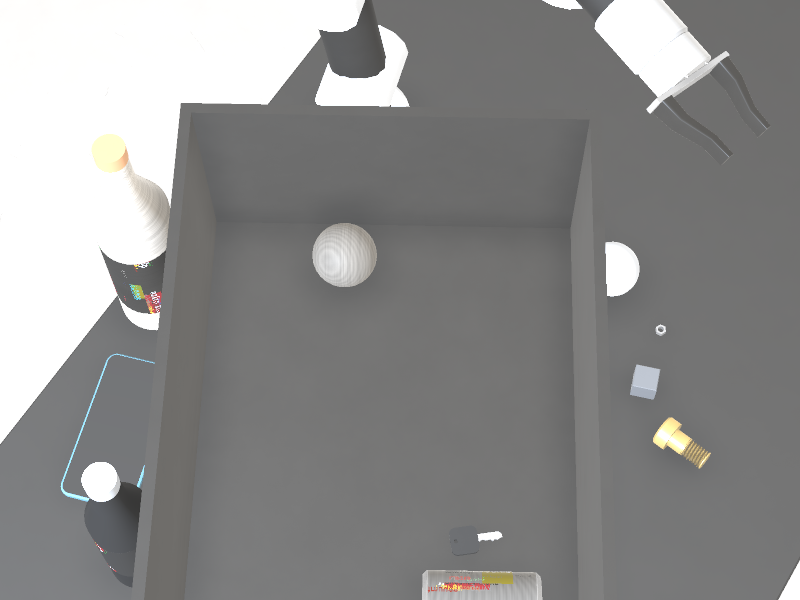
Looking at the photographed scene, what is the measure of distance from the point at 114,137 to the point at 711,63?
604mm

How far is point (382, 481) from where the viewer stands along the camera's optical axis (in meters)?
1.609

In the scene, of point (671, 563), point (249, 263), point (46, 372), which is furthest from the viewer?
point (46, 372)

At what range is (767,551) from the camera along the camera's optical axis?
62.08 inches

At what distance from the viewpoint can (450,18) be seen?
6.082 feet

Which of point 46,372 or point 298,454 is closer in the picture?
point 298,454

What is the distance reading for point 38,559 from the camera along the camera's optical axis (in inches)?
62.22

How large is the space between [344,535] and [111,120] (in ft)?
3.838

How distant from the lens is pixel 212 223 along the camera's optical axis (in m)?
1.706

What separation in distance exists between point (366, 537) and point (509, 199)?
37.8 centimetres

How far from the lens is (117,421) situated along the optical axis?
1634 mm

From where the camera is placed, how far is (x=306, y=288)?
1.702m

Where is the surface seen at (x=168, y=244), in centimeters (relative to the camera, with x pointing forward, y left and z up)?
(148.1, 21.1, 5.1)

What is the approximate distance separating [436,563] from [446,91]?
21.40 inches

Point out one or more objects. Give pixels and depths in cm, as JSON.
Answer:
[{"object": "bottle", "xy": [112, 518], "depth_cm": 141.6}]

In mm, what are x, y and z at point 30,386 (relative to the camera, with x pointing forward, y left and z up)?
(2360, 538, -126)

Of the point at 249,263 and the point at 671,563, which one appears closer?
the point at 671,563

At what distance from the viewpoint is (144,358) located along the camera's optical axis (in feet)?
5.487
